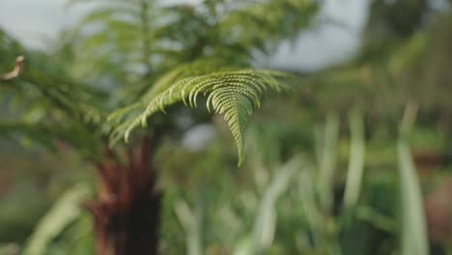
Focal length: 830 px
Would you say the blurred grass blade near column 354, row 161 is wider than 0.08 ft? Write 1 for yes and 0 for no.
1
The blurred grass blade near column 354, row 161 — depth? A rough figure will do.
9 ft
